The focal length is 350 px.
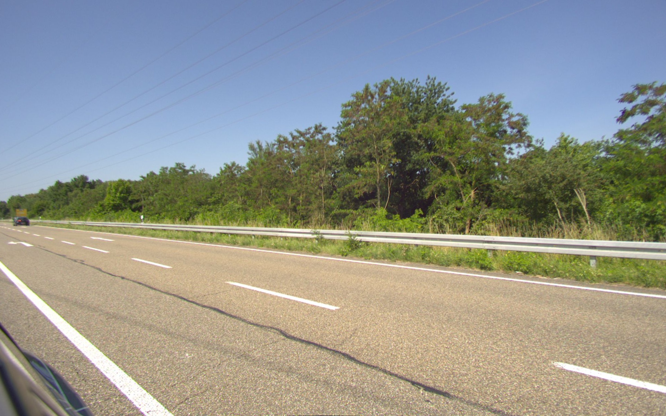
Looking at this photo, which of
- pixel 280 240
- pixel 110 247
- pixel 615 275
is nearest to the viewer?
pixel 615 275

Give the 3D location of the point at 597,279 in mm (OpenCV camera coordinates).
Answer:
(5087, 1345, 6538)

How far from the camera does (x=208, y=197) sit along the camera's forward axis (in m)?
34.4

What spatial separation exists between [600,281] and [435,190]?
14.3 meters

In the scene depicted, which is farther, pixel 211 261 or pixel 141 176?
pixel 141 176

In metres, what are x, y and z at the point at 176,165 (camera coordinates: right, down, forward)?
(-18.53, -4.95, 42.46)

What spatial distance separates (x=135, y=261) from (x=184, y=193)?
3270 cm

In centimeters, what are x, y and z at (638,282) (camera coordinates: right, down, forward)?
(556, 131, 620)

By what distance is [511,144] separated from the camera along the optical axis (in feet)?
66.9

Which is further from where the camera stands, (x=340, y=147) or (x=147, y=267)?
(x=340, y=147)

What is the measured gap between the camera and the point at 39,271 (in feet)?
29.6

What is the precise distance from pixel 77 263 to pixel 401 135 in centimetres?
1916

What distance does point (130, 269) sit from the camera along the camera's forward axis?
9186mm

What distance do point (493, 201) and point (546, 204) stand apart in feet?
39.6

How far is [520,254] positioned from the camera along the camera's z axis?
7862 mm

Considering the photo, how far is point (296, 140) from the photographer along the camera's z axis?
2947 centimetres

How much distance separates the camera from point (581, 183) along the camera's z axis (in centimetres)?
1438

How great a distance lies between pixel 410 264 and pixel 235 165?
2477 centimetres

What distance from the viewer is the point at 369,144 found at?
68.7 feet

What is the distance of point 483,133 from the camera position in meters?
20.9

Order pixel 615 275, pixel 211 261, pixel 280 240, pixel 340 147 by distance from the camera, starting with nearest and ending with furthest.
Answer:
pixel 615 275
pixel 211 261
pixel 280 240
pixel 340 147

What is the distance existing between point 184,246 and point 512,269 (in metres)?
13.3

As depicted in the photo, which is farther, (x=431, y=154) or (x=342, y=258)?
(x=431, y=154)
